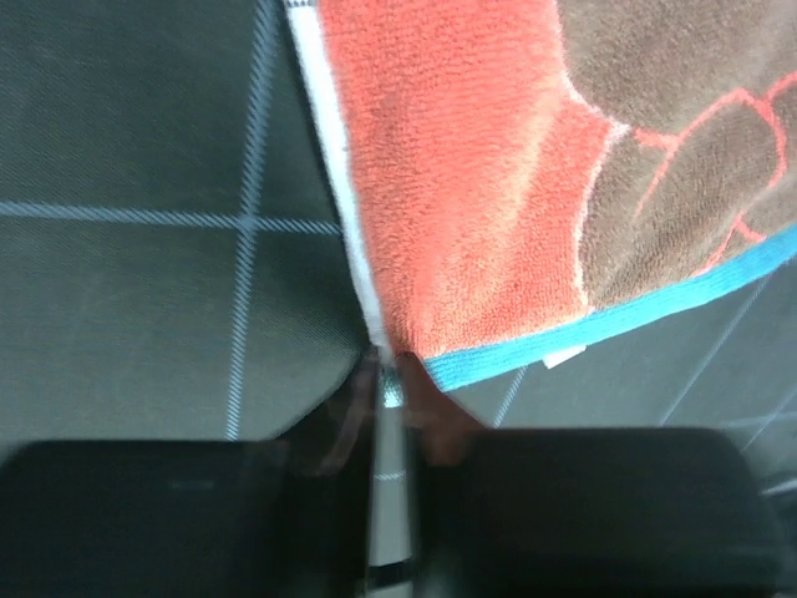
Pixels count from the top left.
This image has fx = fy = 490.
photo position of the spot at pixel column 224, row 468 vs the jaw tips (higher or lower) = lower
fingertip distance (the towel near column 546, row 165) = 0.07 m
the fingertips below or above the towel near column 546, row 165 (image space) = below
